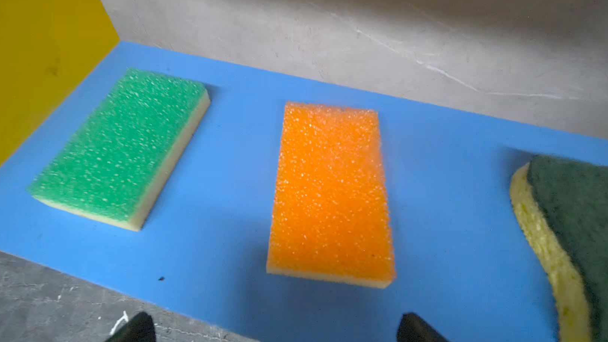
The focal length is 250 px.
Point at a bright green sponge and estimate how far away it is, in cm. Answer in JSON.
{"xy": [121, 147], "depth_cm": 17.0}
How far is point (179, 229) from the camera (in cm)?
16.3
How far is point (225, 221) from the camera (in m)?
0.166
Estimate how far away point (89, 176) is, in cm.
16.0
